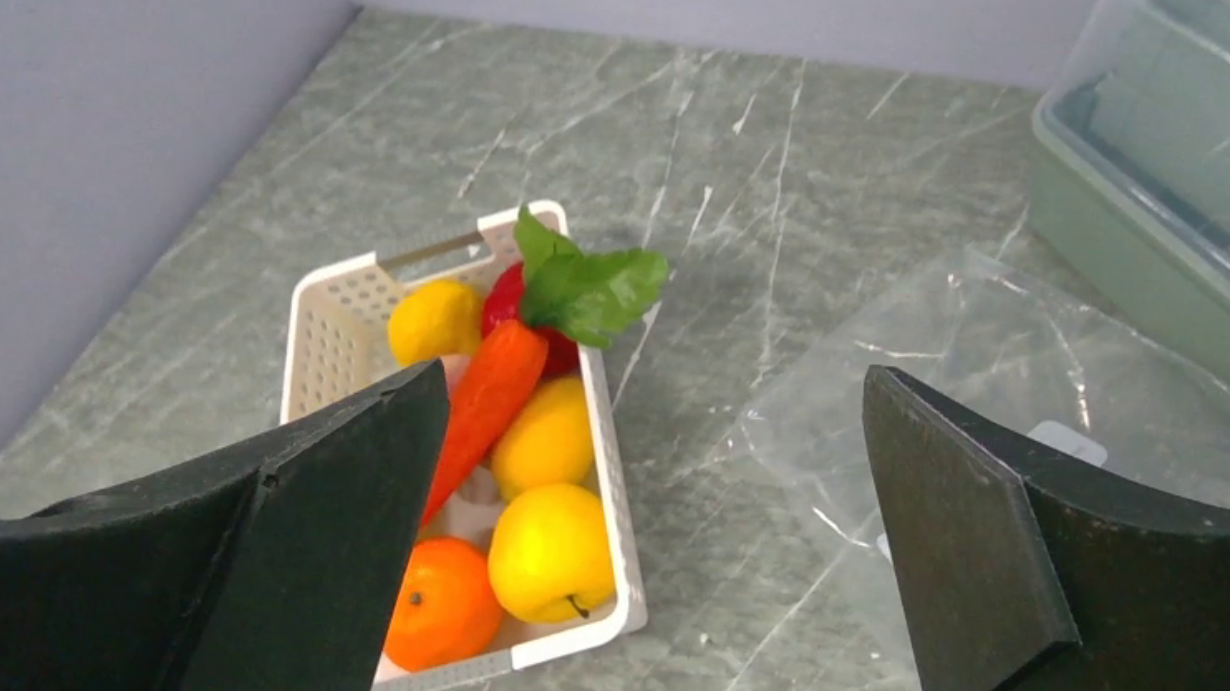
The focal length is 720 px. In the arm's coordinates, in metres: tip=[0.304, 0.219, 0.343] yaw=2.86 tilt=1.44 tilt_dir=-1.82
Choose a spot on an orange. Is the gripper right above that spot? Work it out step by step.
Orange: at (448, 617)
Going straight down, the gripper lands at: (798, 618)
Offset right in the picture ≈ -0.188 m
Offset up in the picture ≈ -0.005 m
Picture right, in the arm's axes = (cos(yaw), sin(yaw)) = (cos(2.86), sin(2.86)) = (-0.961, 0.278)
Picture up, in the arm's axes = (-sin(yaw), cos(yaw)) = (-0.278, -0.961)
Move = offset right * picture right + offset up * picture up = -0.188 * (-0.961, 0.278) + (-0.005) * (-0.278, -0.961) = (0.182, -0.047) m
Target = tip + move = (0.304, 0.219) + (0.182, -0.047) = (0.486, 0.172) m
Distance to move = sqrt(0.182^2 + (-0.047)^2) = 0.188 m
Lined up (within 0.02 m)? 0.188 >= 0.02, so no
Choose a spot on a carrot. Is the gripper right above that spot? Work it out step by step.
Carrot: at (491, 393)
Going straight down, the gripper lands at: (798, 618)
Offset right in the picture ≈ -0.167 m
Offset up in the picture ≈ 0.115 m
Picture right, in the arm's axes = (cos(yaw), sin(yaw)) = (cos(2.86), sin(2.86)) = (-0.961, 0.278)
Picture up, in the arm's axes = (-sin(yaw), cos(yaw)) = (-0.278, -0.961)
Move = offset right * picture right + offset up * picture up = -0.167 * (-0.961, 0.278) + 0.115 * (-0.278, -0.961) = (0.129, -0.157) m
Target = tip + move = (0.304, 0.219) + (0.129, -0.157) = (0.433, 0.062) m
Distance to move = sqrt(0.129^2 + (-0.157)^2) = 0.203 m
Lined up (within 0.02 m)? 0.203 >= 0.02, so no
